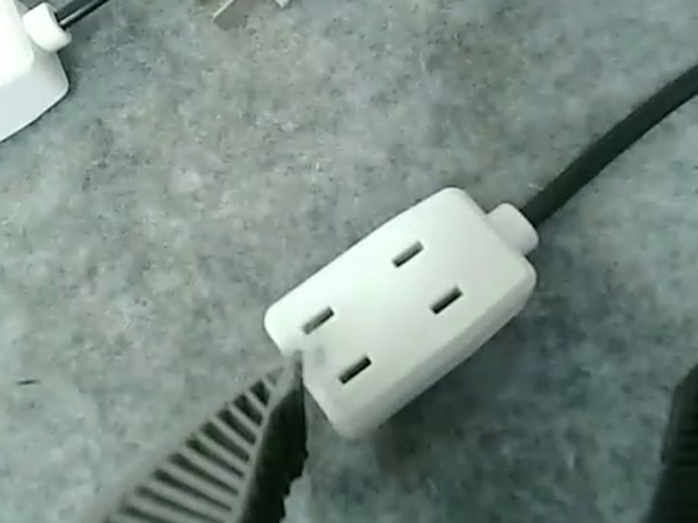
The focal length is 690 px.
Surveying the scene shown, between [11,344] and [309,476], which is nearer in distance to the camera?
[309,476]

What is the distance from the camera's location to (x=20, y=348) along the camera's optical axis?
0.561 ft

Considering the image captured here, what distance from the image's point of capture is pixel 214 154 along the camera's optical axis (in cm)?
17.1

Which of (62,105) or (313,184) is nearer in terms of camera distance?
(313,184)

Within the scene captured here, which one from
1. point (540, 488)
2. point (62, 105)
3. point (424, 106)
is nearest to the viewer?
point (540, 488)

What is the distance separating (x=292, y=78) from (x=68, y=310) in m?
0.078

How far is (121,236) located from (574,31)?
11.7 cm

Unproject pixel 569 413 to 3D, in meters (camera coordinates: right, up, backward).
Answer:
(0.044, -0.030, -0.136)

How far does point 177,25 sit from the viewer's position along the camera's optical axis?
18.3cm

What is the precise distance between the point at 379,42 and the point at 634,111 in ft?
0.201

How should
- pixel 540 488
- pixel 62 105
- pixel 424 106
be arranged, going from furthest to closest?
pixel 62 105 → pixel 424 106 → pixel 540 488

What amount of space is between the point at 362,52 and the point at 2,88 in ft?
0.292

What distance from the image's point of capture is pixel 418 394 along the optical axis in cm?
13.0

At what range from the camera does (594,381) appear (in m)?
0.136

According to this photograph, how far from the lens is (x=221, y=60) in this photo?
0.177m

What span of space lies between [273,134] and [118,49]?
0.173 feet

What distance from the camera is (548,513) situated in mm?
133

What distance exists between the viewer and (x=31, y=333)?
17.1cm

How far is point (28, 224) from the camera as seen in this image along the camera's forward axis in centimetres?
17.9

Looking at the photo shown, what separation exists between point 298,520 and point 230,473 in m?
0.057

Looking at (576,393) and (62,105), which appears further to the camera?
(62,105)

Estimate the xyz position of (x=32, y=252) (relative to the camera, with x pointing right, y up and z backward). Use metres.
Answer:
(-0.079, 0.002, -0.177)

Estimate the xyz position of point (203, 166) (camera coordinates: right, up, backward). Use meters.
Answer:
(-0.036, 0.023, -0.171)
